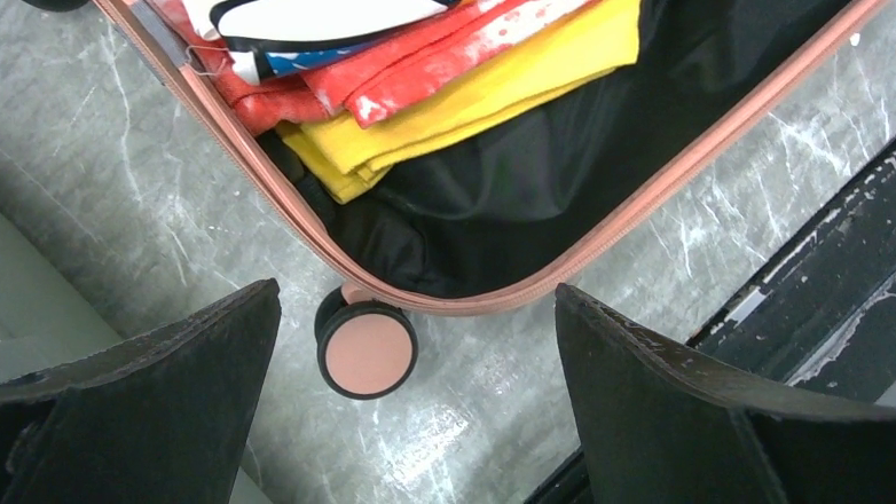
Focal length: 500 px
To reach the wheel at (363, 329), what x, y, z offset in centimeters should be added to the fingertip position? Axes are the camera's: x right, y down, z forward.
[-3.2, 3.4, 11.3]

